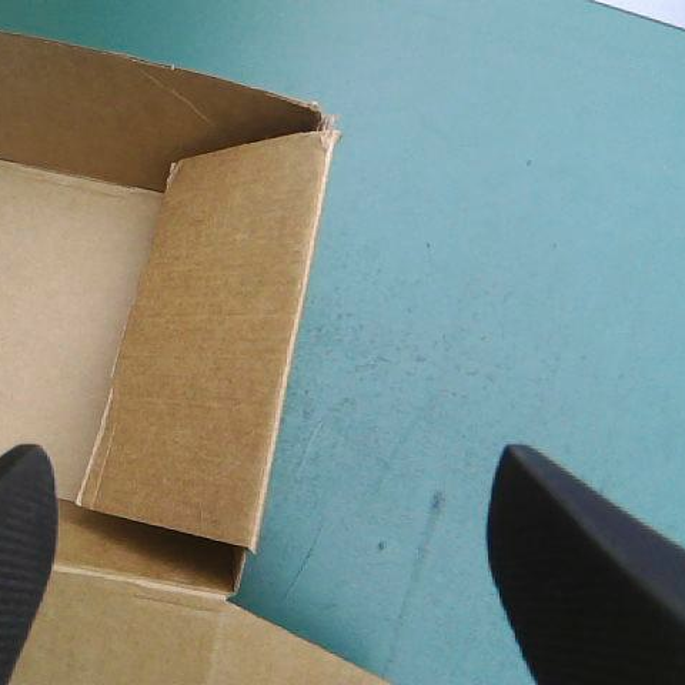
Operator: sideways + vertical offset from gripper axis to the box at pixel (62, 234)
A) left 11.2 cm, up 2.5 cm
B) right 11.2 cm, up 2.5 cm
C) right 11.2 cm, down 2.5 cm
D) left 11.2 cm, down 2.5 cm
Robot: D
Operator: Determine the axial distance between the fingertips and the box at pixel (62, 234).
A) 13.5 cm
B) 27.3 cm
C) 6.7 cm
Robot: B
